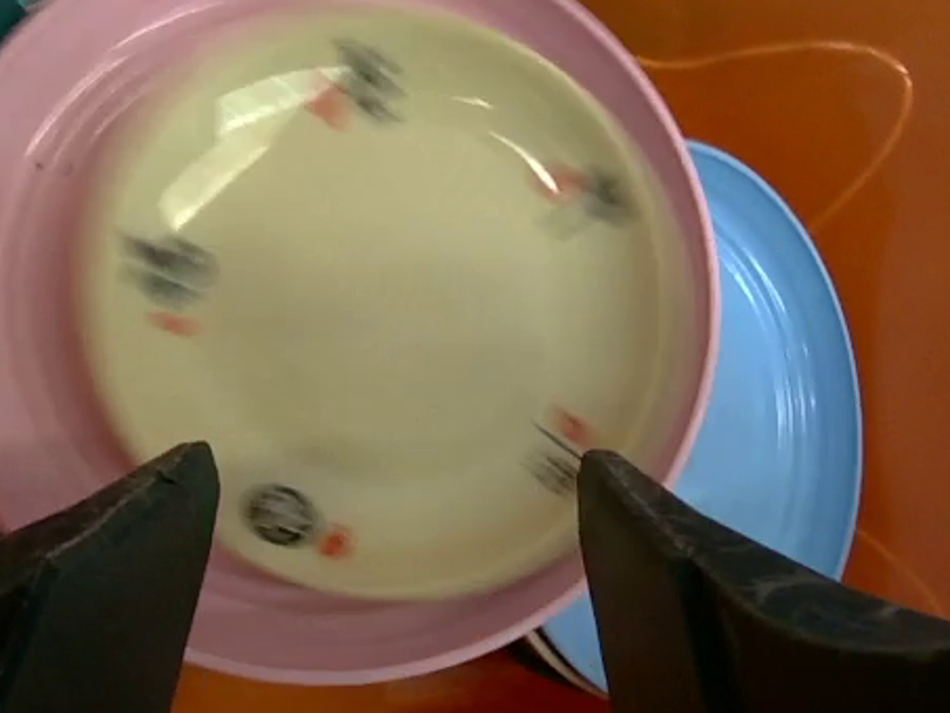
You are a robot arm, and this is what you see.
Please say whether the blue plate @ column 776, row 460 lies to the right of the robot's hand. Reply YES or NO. YES
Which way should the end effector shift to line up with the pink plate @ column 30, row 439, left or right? It's left for the pink plate @ column 30, row 439.
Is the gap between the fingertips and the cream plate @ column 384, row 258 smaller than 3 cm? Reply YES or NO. NO
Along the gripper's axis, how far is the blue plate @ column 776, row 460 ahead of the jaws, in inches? Still 4.1 in.
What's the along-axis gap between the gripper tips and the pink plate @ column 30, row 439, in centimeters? About 1.8 cm along the axis.
